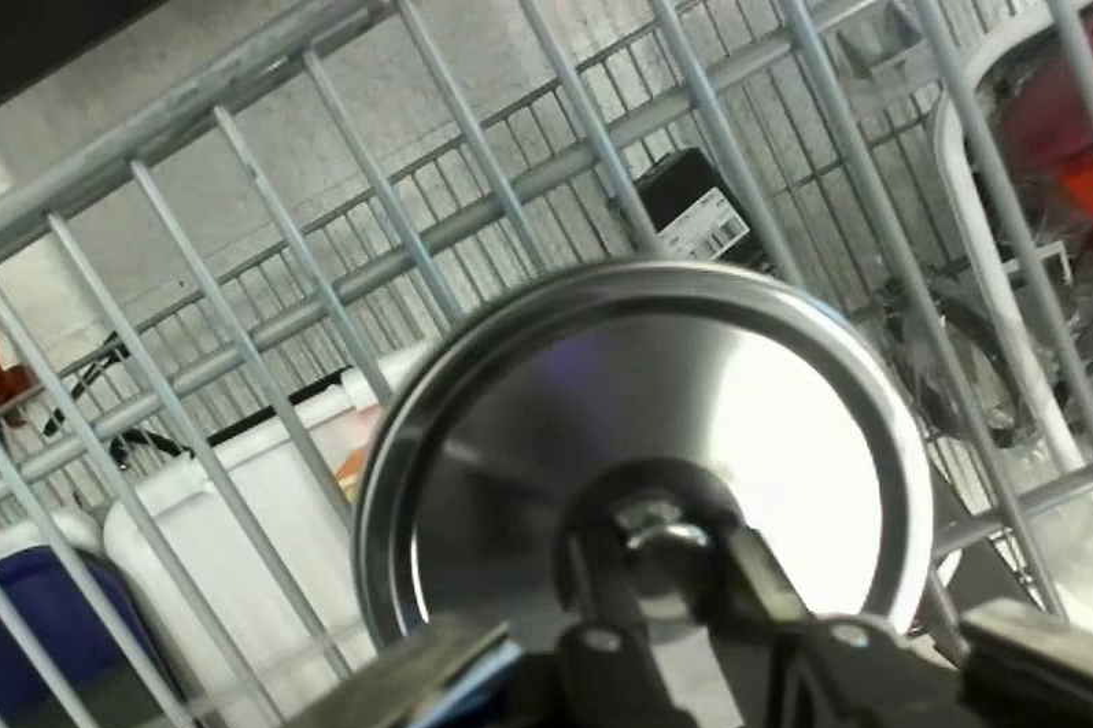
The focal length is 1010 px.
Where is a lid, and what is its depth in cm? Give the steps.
Location: (654, 368)
Opposite edges: (368, 465), (918, 436)
Apparent size = √((918 − 368)² + (465 − 436)²) = 551 px
Real size ≈ 10.2 cm
Depth = focal length × real size ÷ apparent size = 1010 × 10.2 ÷ 551 = 18.7 cm
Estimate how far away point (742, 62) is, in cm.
18.5
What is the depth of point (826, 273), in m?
0.749
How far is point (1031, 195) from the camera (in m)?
0.586
